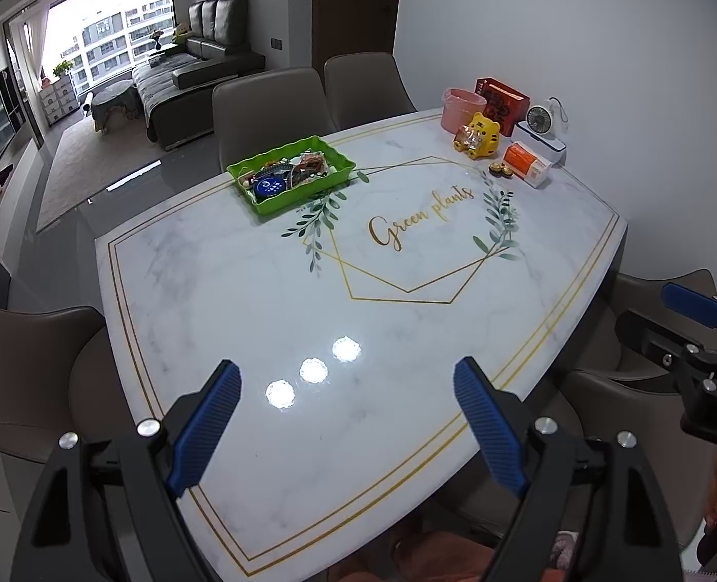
Say the depth of the white marble table @ (253, 297).
Answer:
50.3 centimeters
Check whether the camera can see a red box. Yes or no?
Answer:
yes
Give a pixel on a pink bin, and its distance along the optical axis in cm.
Answer:
(462, 108), 80.0 centimeters
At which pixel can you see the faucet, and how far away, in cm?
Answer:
not in frame
